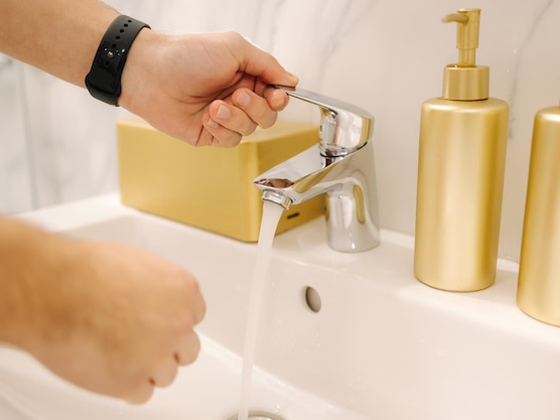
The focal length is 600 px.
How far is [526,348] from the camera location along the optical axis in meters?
0.43

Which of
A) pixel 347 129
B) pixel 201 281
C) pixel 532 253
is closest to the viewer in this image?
pixel 532 253

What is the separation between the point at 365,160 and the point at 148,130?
0.28 metres

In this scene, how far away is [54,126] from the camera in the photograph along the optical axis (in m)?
1.09

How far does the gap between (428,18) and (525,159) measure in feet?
0.51

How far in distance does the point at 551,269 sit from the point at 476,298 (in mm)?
78

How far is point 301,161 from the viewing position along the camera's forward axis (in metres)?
0.52

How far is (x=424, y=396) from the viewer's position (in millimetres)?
492

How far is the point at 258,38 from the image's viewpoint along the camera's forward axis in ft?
2.28

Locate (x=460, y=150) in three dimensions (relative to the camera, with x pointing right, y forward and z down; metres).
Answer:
(0.14, 0.46, -0.05)

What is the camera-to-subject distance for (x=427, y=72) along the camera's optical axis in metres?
0.56

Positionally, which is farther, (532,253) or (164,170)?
(164,170)

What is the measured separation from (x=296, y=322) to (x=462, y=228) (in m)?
0.19

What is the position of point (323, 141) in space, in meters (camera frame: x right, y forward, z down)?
(0.04, 0.53, -0.06)

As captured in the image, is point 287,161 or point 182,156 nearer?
point 287,161

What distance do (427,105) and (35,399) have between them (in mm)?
422

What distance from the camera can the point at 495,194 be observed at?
18.8 inches

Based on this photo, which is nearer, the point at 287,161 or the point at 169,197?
the point at 287,161

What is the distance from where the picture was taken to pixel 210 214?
65 cm

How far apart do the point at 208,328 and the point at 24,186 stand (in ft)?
2.39

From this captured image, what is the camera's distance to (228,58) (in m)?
0.55

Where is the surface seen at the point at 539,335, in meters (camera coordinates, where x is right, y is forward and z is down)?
(0.19, 0.43, 0.09)

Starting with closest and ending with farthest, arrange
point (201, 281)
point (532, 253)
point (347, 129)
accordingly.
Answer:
point (532, 253), point (347, 129), point (201, 281)
